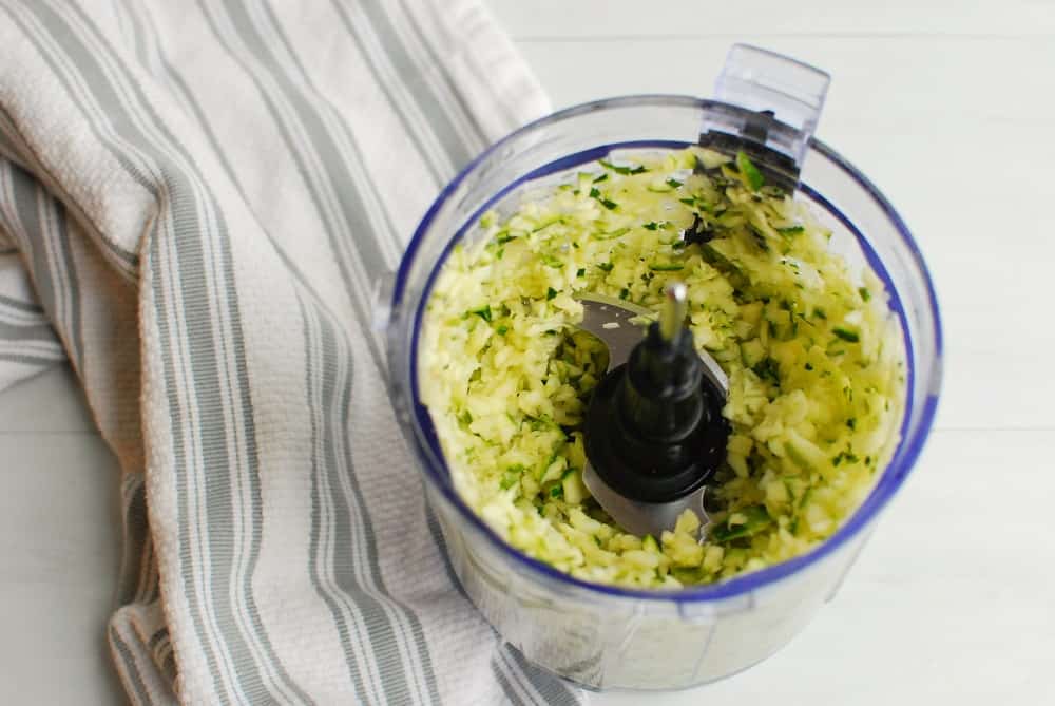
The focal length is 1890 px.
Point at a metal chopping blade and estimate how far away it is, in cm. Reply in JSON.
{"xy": [620, 346], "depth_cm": 51.0}
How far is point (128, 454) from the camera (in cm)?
54.7
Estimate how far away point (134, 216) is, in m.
0.54
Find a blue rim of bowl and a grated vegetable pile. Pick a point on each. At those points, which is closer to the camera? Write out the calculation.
Blue rim of bowl: at (743, 579), depth: about 41.8 cm
Grated vegetable pile: at (736, 312), depth: about 50.3 cm
Depths: 41.8 < 50.3
Closer: blue rim of bowl
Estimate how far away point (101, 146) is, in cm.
54.0
